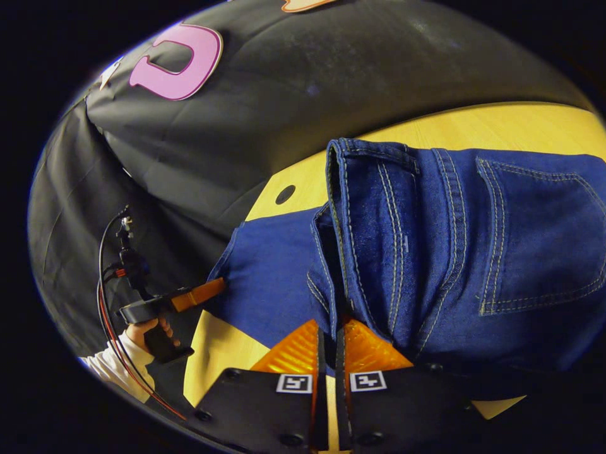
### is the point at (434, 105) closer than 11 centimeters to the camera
no

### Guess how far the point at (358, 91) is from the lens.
Around 25.5 centimeters.

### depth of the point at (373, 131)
The point at (373, 131) sits about 33.8 centimeters away.

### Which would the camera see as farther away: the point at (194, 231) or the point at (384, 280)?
It's the point at (194, 231).

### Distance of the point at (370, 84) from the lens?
That's 23.6 centimeters.

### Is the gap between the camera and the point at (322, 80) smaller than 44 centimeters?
yes

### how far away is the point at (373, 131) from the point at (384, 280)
~35.5 centimeters

